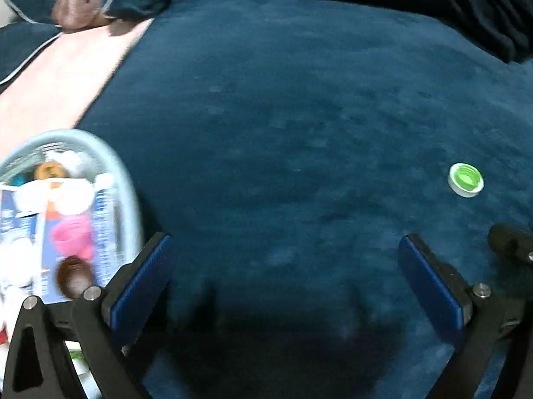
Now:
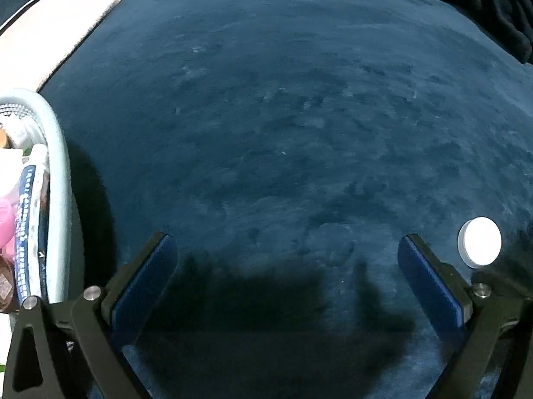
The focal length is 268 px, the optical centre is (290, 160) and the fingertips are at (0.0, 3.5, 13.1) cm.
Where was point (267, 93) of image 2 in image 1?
[279, 122]
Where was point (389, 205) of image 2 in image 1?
[384, 203]
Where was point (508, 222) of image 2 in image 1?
[493, 208]
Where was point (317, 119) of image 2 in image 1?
[321, 141]
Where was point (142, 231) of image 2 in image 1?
[191, 239]
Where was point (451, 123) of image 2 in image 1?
[436, 130]
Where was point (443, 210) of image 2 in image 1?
[431, 203]
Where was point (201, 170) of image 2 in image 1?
[233, 187]
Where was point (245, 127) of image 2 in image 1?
[264, 151]
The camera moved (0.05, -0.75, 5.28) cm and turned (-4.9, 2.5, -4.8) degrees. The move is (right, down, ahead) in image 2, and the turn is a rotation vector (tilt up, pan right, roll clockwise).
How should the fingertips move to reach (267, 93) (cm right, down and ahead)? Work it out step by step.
In image 1: (279, 122)
Lens distortion: small
Without the rotation = (279, 122) rotated by (4.9, -2.5, 4.8) degrees = (271, 97)
Shift in x = 271 - 267 = 4 px, too small to triangulate
Estimated depth: about 23.7 cm
Right of the camera: about -2.0 cm
Down from the camera: about -6.1 cm
Offset = (right, down, depth) - fingertips = (-2.0, -6.1, 23.7) - (0.0, 3.5, 13.1) = (-2.0, -9.6, 10.6) cm
Between the fingers? no
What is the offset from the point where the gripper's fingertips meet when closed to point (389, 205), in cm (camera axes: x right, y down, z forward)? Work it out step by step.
In image 1: (384, 203)
Lens distortion: small
Without the rotation = (384, 203) rotated by (4.9, -2.5, 4.8) degrees = (367, 186)
Shift in x = 367 - 389 = -22 px
Pixels from centre = 367 - 290 = 77 px
Depth = (focal length * move right - pixels from centre * move ahead) / shift = (268 * 0.05 - 77 * 5.28) / (-22) = (13.4 - 406.56) / (-22) = -393.16 / (-22) = 17.9 cm
Right of the camera: about 7.0 cm
Down from the camera: about 3.2 cm
Offset = (right, down, depth) - fingertips = (7.0, 3.2, 17.9) - (0.0, 3.5, 13.1) = (7.0, -0.3, 4.8) cm
Between the fingers? no
